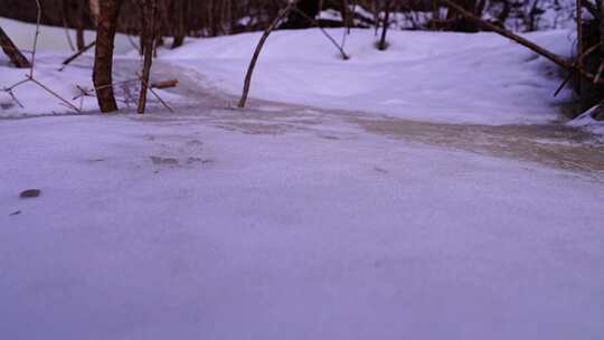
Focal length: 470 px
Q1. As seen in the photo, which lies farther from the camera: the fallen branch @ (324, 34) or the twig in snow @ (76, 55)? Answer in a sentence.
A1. Checking the fallen branch @ (324, 34) against the twig in snow @ (76, 55), the farther from the camera turns out to be the fallen branch.

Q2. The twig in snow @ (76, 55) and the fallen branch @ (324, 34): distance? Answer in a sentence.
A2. Between the twig in snow @ (76, 55) and the fallen branch @ (324, 34), the distance is 2.172 m.

